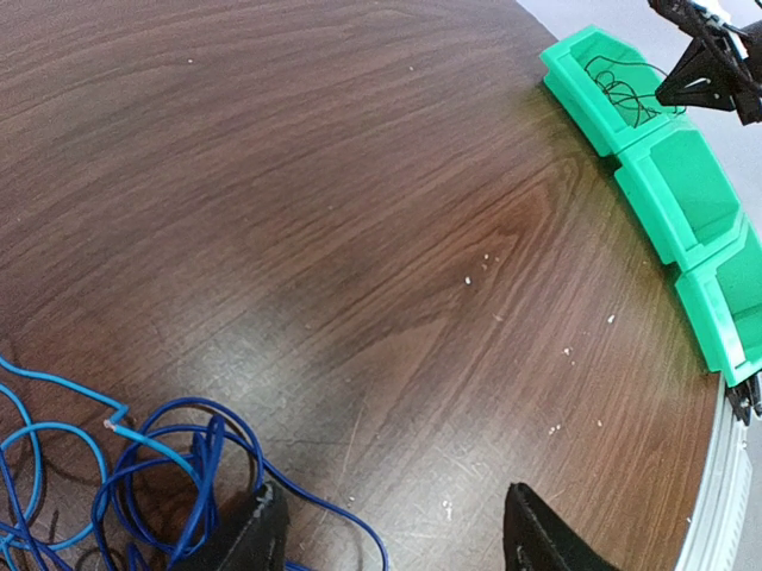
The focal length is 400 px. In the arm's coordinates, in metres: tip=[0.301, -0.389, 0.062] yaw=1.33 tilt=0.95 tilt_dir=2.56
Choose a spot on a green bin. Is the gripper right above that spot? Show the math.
Green bin: at (723, 300)
Going straight down, the gripper lands at: (336, 495)
Error right in the image ≈ 0.324 m
Error up in the image ≈ 0.125 m
Image right, in the arm's axes = (cos(yaw), sin(yaw)) = (cos(1.33), sin(1.33)) = (0.238, 0.971)
Image up, in the arm's axes = (-sin(yaw), cos(yaw)) = (-0.971, 0.238)
Move = error right · image right + error up · image up = 0.324 · (0.238, 0.971) + 0.125 · (-0.971, 0.238) = (-0.044, 0.344) m
Goal = tip + move = (0.301, -0.389) + (-0.044, 0.344) = (0.257, -0.045) m
Distance to move = √((-0.044)² + 0.344²) = 0.347 m
Lined up (within 0.02 m)? 0.347 ≥ 0.02, so no
